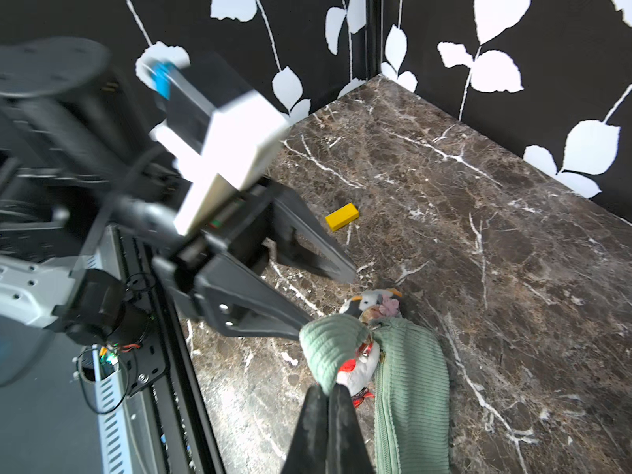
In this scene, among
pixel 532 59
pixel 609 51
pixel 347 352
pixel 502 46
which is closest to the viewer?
pixel 347 352

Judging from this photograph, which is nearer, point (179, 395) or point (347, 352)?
point (347, 352)

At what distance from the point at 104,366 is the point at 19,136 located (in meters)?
0.448

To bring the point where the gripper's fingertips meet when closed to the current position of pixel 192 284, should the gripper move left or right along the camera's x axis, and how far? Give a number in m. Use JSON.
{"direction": "left", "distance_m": 0.084}

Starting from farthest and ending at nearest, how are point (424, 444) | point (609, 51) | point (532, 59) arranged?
point (532, 59), point (609, 51), point (424, 444)

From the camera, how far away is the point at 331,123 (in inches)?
26.51

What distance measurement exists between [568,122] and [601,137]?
50mm

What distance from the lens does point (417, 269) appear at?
0.441 metres

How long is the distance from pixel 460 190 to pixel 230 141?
0.501m

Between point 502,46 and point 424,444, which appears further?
point 502,46

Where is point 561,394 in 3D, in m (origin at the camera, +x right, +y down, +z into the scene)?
(0.314, 0.187, 0.323)

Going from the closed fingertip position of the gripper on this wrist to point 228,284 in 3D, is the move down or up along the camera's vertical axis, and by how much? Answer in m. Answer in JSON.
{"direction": "up", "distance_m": 0.026}

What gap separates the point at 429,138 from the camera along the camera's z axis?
1.932 ft

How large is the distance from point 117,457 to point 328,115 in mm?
739

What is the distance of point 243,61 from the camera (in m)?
0.592

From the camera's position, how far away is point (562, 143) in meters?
0.448

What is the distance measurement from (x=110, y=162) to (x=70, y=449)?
0.480m

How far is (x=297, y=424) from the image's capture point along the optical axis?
0.070m

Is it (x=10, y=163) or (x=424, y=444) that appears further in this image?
(x=424, y=444)

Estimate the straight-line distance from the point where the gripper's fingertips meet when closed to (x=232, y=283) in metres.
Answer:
0.090

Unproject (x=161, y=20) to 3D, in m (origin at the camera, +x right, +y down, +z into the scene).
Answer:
(-0.271, -0.354, 0.484)

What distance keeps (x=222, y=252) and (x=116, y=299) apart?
335mm

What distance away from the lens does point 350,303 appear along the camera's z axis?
40.2cm

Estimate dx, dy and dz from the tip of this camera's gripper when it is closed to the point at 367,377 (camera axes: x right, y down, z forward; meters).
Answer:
(0.061, 0.109, 0.228)

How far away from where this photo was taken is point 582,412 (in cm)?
31.1

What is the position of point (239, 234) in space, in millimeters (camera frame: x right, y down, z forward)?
(-50, -1, 174)

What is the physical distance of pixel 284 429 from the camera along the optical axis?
0.362 metres
